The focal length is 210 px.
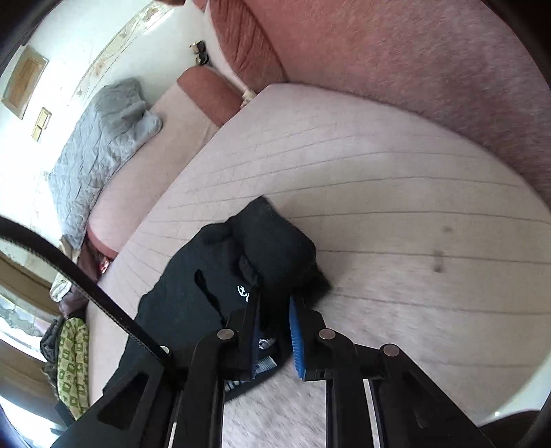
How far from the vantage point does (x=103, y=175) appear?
53.3cm

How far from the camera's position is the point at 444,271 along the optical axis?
0.325ft

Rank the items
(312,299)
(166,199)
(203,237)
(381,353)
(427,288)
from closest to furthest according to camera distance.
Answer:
(381,353) → (427,288) → (312,299) → (203,237) → (166,199)

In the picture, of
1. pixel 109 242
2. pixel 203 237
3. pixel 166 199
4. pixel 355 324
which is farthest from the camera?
pixel 109 242

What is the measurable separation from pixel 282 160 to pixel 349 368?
241 millimetres

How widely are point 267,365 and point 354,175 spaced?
0.175m

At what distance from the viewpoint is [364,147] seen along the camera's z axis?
0.184 meters

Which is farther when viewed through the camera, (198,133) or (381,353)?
(198,133)

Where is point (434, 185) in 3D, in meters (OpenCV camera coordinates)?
(0.123, -0.038, 0.124)

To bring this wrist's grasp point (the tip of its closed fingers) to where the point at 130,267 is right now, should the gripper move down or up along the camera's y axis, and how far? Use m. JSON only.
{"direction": "down", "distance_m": 0.048}

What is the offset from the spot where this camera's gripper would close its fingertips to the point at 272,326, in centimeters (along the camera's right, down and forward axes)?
(-0.1, 2.3, 0.1)

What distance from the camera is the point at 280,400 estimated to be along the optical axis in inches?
4.87

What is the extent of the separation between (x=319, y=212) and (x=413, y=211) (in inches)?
3.26

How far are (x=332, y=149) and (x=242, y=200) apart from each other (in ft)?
0.413

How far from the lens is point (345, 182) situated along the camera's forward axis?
0.593 feet

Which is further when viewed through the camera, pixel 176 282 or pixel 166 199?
pixel 166 199

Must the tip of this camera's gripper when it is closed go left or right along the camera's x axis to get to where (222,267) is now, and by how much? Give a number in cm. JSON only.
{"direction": "left", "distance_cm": 4.0}

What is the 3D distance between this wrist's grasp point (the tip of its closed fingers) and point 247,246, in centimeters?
4.1

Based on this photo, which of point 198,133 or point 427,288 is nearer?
point 427,288

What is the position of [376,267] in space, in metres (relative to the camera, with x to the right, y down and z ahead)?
(0.071, 0.023, 0.131)

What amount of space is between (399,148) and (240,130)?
1.112 ft

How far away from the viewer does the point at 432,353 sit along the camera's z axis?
82 mm

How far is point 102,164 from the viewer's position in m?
0.500

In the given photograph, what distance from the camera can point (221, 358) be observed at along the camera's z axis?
0.065 m

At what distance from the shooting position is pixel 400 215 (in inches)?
5.32

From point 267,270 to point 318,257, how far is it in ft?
0.168

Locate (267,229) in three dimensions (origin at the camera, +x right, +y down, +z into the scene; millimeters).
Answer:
(-4, -4, 148)
